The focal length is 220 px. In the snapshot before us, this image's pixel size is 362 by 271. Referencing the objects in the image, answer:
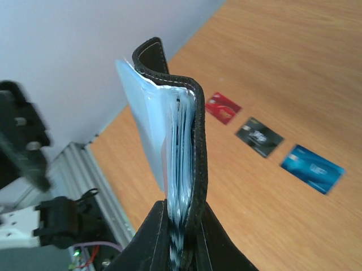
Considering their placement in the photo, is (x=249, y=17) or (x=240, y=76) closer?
(x=240, y=76)

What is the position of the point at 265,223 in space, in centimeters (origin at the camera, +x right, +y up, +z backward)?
(14.7, -15.4, -37.8)

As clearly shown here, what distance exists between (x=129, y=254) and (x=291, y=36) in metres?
0.592

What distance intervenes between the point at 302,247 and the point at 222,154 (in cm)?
20.7

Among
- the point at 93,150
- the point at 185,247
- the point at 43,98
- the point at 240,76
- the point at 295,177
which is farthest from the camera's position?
the point at 93,150

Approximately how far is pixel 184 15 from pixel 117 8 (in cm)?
22.1

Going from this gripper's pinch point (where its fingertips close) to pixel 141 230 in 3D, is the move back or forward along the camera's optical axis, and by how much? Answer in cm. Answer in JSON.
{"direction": "back", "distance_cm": 2.9}

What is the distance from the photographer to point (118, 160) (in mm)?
598

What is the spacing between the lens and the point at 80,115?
687 mm

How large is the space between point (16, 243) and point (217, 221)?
0.456 m

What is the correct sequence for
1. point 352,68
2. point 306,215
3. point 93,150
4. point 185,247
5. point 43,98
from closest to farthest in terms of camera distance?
1. point 185,247
2. point 306,215
3. point 352,68
4. point 43,98
5. point 93,150

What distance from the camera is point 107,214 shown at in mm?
526

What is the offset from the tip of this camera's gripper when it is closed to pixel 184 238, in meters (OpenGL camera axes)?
(0.001, -0.001, 0.021)

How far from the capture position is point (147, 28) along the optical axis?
65.4 centimetres

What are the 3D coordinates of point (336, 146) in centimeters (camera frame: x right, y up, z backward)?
(26.9, -2.2, -37.8)

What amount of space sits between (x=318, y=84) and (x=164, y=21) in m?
0.467

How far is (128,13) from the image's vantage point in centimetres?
60.0

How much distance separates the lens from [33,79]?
1.828 feet

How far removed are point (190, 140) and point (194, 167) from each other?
0.49 inches

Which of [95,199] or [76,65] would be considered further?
[76,65]

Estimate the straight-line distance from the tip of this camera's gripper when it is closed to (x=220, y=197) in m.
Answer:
0.356

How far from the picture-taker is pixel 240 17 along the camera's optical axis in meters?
0.614

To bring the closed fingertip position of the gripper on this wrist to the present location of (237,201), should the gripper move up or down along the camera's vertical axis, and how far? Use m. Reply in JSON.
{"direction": "down", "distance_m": 0.092}

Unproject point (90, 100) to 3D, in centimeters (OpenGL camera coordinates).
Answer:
(-27.2, 10.2, -68.0)

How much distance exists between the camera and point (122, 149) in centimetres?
60.9

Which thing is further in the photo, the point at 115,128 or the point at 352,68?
the point at 115,128

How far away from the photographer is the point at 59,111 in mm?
642
